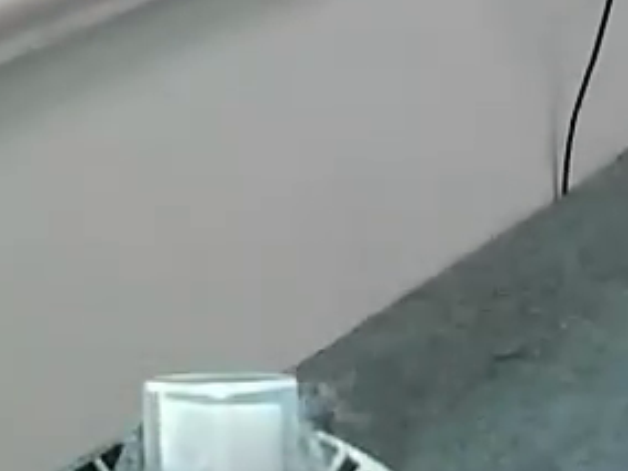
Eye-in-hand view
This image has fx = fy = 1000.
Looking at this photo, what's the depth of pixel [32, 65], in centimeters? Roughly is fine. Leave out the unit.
44
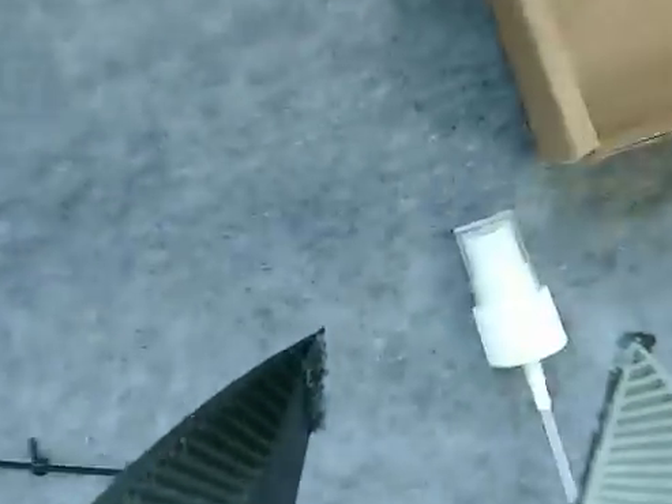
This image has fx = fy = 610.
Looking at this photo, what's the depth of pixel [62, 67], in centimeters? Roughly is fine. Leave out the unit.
19
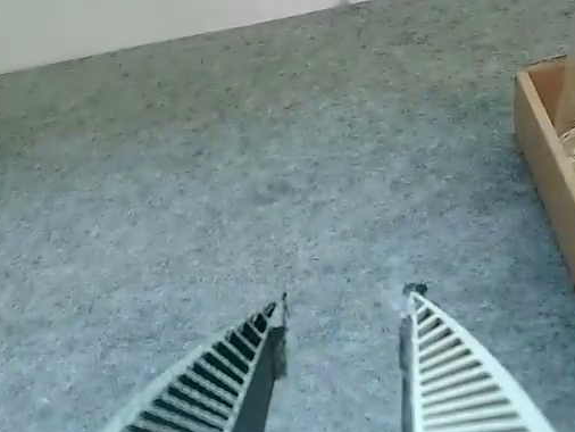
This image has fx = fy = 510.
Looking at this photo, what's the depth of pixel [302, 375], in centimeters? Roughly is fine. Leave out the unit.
22
